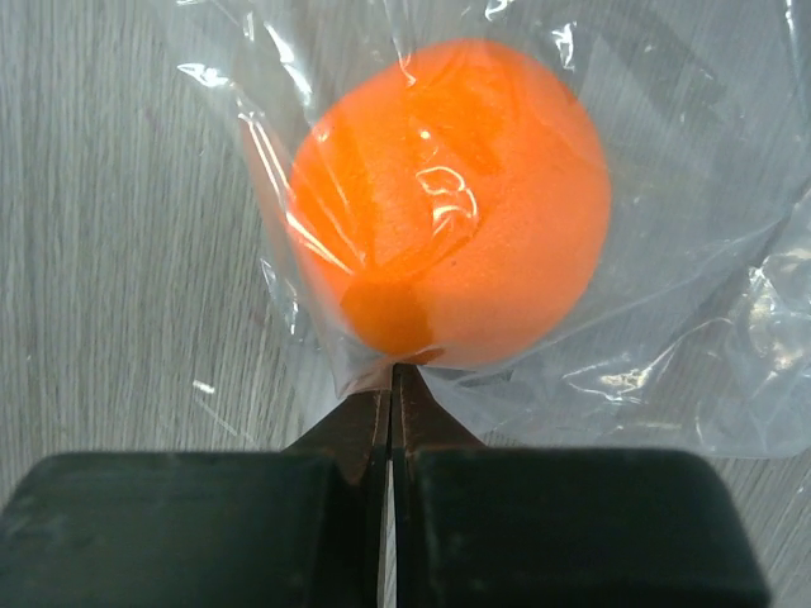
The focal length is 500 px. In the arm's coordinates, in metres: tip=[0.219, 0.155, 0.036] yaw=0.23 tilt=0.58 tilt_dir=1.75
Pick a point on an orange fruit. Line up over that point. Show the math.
Orange fruit: at (449, 196)
Where the gripper would land: (390, 335)
Gap right in the picture ~ 0.014 m
Gap up in the picture ~ 0.051 m
Picture right, in the arm's axes = (cos(yaw), sin(yaw)) = (cos(0.23), sin(0.23)) = (0.974, 0.228)
Picture up, in the arm's axes = (-sin(yaw), cos(yaw)) = (-0.228, 0.974)
Move = gap right * picture right + gap up * picture up = 0.014 * (0.974, 0.228) + 0.051 * (-0.228, 0.974) = (0.002, 0.053) m
Goal = tip + move = (0.219, 0.155) + (0.002, 0.053) = (0.221, 0.208) m
Distance to move = sqrt(0.002**2 + 0.053**2) = 0.053 m
Lined up before moving (within 0.02 m)? 0.053 >= 0.02, so no
